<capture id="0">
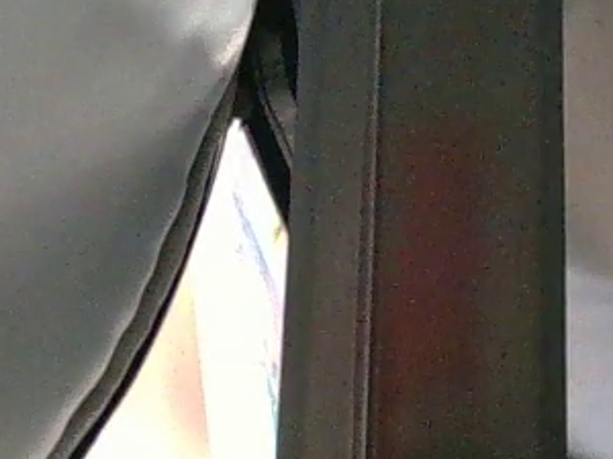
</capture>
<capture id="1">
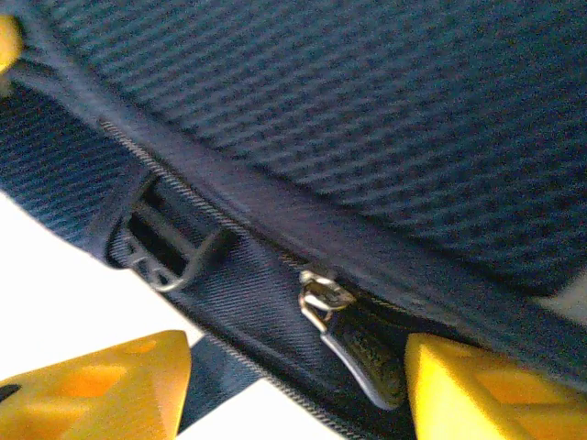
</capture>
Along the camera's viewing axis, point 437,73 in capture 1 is 65 millimeters out.
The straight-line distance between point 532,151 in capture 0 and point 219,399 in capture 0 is 644 millimeters.
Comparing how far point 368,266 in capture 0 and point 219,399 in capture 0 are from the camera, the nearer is point 368,266 in capture 0.
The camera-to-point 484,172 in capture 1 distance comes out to 64 millimeters.
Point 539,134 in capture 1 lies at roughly 62 millimeters from the camera.
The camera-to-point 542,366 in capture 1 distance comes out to 62 millimeters.
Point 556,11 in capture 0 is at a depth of 73 millimeters.
